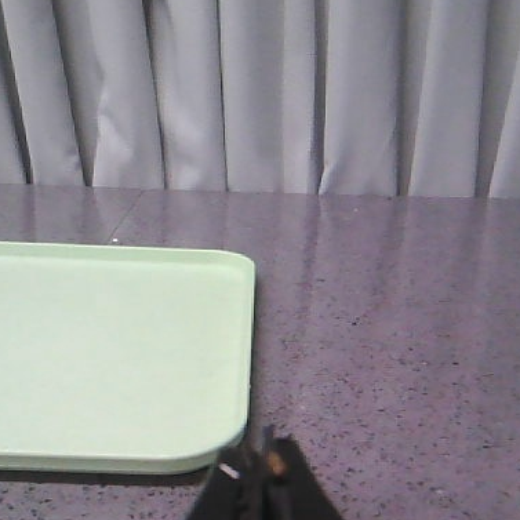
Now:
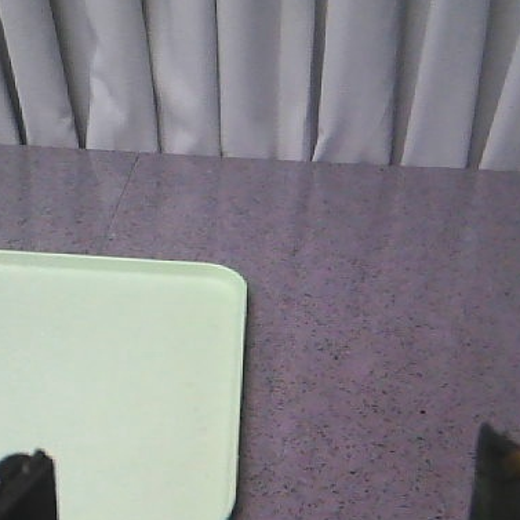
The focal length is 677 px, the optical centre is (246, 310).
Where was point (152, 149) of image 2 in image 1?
[158, 186]
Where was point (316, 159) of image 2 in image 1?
[323, 191]
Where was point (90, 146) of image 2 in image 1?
[96, 184]
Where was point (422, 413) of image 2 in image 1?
[455, 364]
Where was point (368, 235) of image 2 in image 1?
[381, 240]
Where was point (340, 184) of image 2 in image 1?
[347, 207]
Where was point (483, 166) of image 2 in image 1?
[492, 195]
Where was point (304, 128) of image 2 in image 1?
[309, 159]
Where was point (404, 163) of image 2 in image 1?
[412, 194]
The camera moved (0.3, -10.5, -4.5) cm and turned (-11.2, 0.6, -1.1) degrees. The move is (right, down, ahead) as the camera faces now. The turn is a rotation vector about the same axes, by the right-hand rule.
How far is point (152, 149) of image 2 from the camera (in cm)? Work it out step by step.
Match in image 1: (158, 186)
Lens distortion: small
Without the rotation = (158, 186) rotated by (11.2, -0.6, 1.1) degrees = (149, 40)
Parallax in y = 40 - 149 = -109 px
Pixels from centre = 40 - 310 = -270 px
Depth = (focal length * move down - pixels from centre * move ahead) / parallax = (677 * (-10.5) - (-270) * (-4.5)) / (-109) = (-7108.5 - 1215) / (-109) = -8323.5 / (-109) = 76.4 cm
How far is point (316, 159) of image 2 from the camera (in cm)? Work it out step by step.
Match in image 1: (323, 191)
Lens distortion: small
Without the rotation = (323, 191) rotated by (11.2, -0.6, 1.1) degrees = (324, 50)
Parallax in y = 50 - 159 = -109 px
Pixels from centre = 50 - 310 = -260 px
Depth = (focal length * move down - pixels from centre * move ahead) / parallax = (677 * (-10.5) - (-260) * (-4.5)) / (-109) = (-7108.5 - 1170) / (-109) = -8278.5 / (-109) = 75.9 cm
